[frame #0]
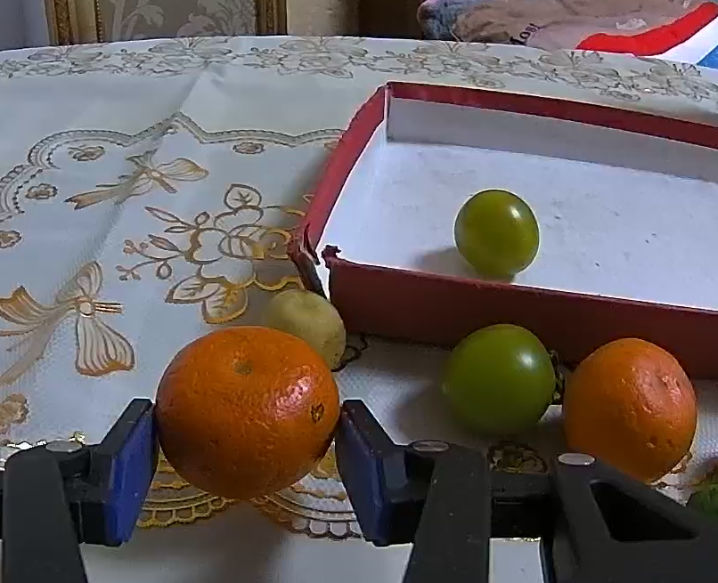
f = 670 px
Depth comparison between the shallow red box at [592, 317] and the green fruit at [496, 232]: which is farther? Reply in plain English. Looks like the green fruit.
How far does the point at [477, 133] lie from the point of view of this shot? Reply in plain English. Around 14.7 inches.
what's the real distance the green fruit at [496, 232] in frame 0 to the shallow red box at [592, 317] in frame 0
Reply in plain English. The distance is about 2.4 inches.
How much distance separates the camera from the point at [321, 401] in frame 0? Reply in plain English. Looks like 5.6 inches.
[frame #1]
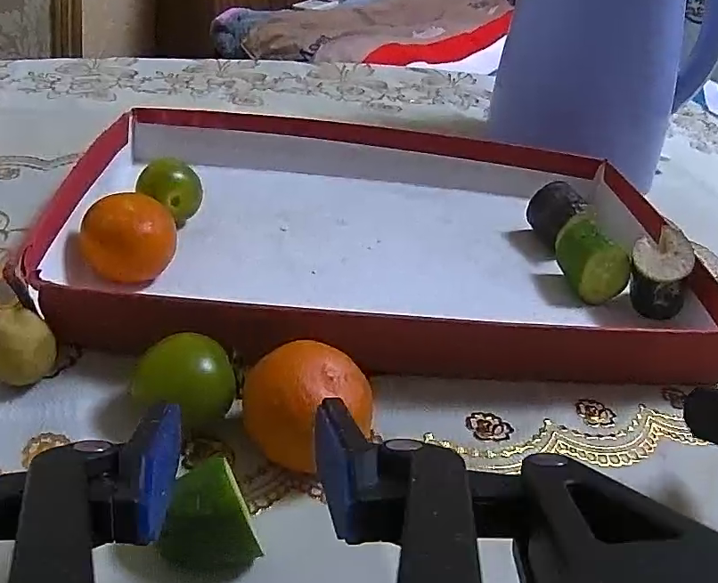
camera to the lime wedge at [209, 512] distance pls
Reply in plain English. Roughly 6.6 inches from the viewpoint.
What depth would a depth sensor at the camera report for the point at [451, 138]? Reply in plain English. The camera is 16.3 inches from the point at [451, 138].
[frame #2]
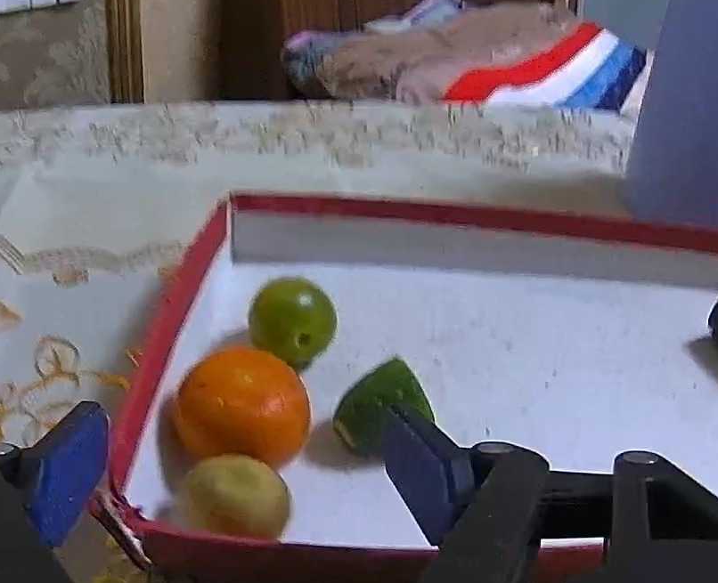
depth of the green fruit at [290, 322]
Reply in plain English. The green fruit at [290, 322] sits about 9.7 inches away.
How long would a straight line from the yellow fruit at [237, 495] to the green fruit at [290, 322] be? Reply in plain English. roughly 3.4 inches
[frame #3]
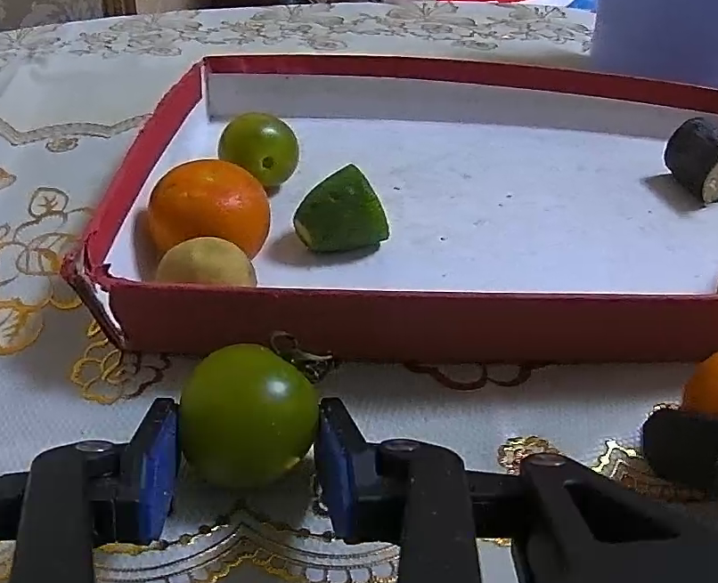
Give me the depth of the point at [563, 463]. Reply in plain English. Estimated at 4.0 inches.
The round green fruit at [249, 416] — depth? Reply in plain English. The depth is 5.5 inches.
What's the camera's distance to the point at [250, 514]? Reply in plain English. Looks like 6.3 inches.
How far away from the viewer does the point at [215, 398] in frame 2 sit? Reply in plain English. About 7.8 inches from the camera.
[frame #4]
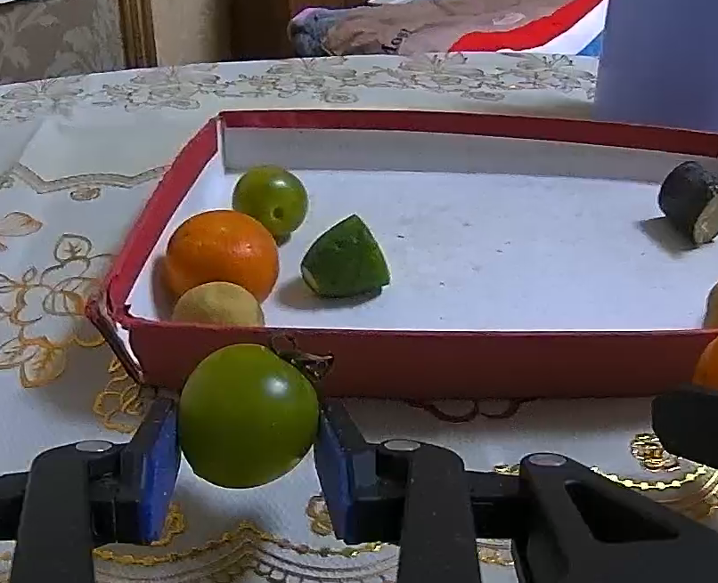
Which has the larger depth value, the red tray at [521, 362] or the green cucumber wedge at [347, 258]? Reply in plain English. That's the green cucumber wedge.
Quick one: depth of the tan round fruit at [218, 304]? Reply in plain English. It's 8.5 inches away.
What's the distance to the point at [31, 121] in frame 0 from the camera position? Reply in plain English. 15.7 inches from the camera.
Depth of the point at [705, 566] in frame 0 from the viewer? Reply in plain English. Estimated at 2.7 inches.
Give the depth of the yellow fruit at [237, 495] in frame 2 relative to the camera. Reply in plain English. 6.8 inches from the camera.
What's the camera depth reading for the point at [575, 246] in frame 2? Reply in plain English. 13.1 inches, roughly.
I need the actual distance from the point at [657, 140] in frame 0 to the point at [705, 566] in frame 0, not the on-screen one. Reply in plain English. Around 13.6 inches, point to point.
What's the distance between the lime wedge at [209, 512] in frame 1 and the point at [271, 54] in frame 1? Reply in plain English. Straight line: 40.8 inches.
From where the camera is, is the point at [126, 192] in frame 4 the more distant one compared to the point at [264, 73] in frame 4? no
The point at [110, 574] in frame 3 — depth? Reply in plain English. Roughly 5.5 inches from the viewpoint.
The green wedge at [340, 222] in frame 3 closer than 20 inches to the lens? yes
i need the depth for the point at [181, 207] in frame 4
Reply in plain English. Around 11.5 inches.
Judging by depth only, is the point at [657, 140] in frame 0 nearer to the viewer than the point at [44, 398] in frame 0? no
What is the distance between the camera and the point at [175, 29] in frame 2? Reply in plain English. 41.0 inches or so.
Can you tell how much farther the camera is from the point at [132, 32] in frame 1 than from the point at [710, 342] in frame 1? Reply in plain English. My estimate is 34.0 inches.
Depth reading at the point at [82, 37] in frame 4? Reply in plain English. The depth is 35.1 inches.
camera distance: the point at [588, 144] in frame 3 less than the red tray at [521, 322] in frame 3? no
